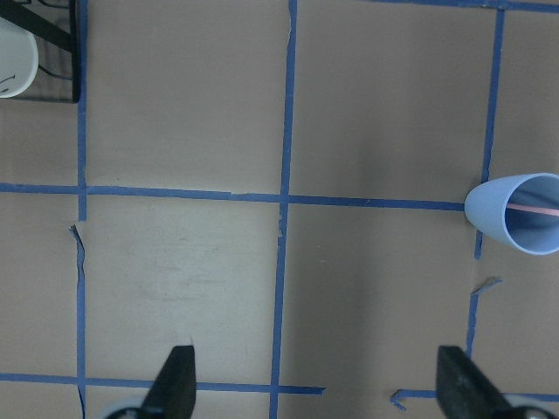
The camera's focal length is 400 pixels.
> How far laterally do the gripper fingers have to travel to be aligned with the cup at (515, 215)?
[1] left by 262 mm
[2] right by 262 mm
[2] right by 262 mm
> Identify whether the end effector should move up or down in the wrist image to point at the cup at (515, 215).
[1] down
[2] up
[2] up
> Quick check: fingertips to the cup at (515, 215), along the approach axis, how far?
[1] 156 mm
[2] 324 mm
[2] 324 mm
